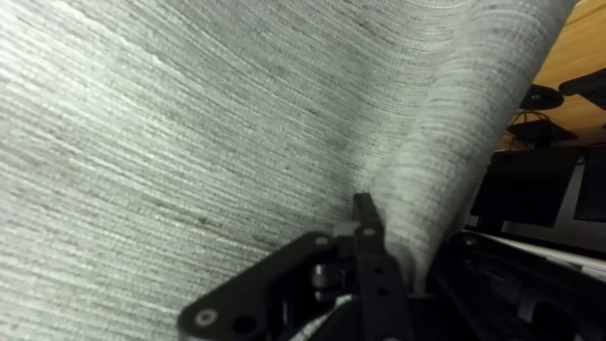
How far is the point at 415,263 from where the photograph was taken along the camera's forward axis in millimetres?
109

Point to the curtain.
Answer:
(426, 156)

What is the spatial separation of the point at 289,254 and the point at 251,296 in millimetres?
23

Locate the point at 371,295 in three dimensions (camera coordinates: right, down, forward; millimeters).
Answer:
(17, 31, 87)

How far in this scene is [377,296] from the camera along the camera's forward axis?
0.283ft

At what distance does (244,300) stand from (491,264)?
7.8cm

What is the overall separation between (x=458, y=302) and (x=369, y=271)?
0.02 meters

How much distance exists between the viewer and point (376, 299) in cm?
8.5

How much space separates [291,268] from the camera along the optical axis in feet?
0.35

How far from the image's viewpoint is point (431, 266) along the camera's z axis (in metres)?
0.10

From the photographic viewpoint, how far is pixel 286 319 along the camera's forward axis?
0.11 metres

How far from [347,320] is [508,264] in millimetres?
56

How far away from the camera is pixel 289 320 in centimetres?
10.8

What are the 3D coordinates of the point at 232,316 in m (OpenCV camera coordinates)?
(-0.018, 0.036, 0.087)

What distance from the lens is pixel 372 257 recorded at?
0.10 metres
